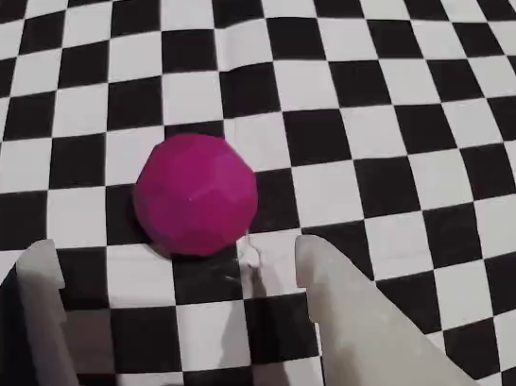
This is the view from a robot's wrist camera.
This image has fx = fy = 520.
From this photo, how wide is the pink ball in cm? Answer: approximately 3.4cm
